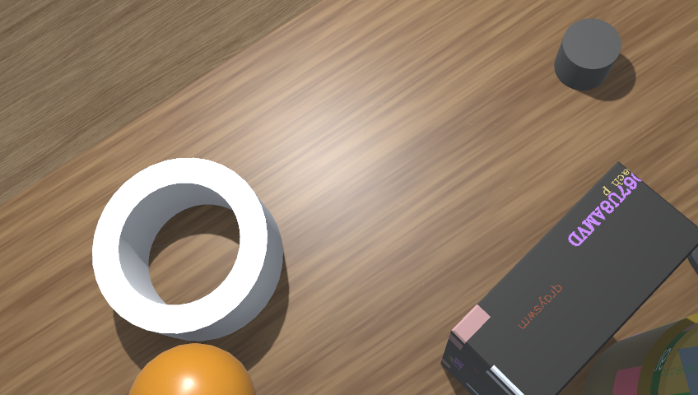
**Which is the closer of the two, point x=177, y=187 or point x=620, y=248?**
Point x=620, y=248.

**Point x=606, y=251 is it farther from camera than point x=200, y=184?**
No.

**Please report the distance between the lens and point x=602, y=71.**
447 mm.

